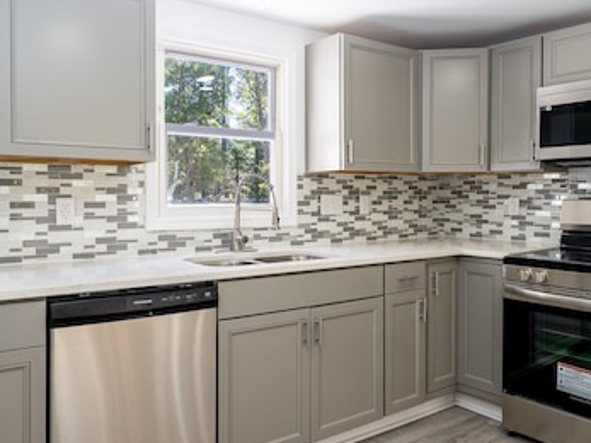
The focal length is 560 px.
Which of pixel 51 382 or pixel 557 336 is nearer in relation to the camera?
pixel 51 382

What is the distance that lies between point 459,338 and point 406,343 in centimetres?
45

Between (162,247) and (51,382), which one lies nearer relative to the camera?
(51,382)

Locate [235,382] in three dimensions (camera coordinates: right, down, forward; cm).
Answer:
(-25, 68, 231)

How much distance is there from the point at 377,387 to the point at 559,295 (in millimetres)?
977

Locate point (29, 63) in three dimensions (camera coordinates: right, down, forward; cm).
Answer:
(-100, -59, 208)

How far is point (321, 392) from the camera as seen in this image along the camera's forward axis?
261 cm

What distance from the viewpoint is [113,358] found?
6.43 feet

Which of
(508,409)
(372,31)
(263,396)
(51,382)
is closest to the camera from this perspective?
(51,382)

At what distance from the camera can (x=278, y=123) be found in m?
3.33

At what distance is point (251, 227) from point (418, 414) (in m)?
1.40

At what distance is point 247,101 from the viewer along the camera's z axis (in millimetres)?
3240

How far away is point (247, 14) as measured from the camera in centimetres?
311

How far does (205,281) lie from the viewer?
2.20 meters

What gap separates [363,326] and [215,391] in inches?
34.2

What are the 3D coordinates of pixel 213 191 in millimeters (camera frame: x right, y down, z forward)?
(-455, -162, 3082)

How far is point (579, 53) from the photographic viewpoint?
3060 millimetres

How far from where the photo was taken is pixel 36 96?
2099 millimetres

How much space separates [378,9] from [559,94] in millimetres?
1064

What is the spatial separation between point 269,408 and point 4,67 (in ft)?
5.65

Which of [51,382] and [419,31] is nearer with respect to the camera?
[51,382]

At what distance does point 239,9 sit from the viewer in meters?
3.03

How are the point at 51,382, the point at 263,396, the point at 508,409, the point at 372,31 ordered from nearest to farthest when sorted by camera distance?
the point at 51,382, the point at 263,396, the point at 508,409, the point at 372,31
